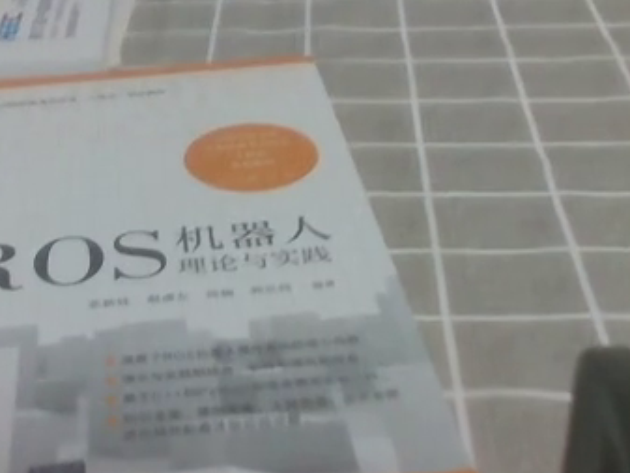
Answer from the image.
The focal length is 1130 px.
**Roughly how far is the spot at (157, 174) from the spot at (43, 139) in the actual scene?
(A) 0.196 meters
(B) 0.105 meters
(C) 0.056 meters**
(C)

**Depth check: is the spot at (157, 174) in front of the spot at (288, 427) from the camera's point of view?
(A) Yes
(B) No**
(B)

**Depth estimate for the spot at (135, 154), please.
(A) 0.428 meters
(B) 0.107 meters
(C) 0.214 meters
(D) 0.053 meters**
(A)

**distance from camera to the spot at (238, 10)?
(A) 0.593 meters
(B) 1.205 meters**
(A)

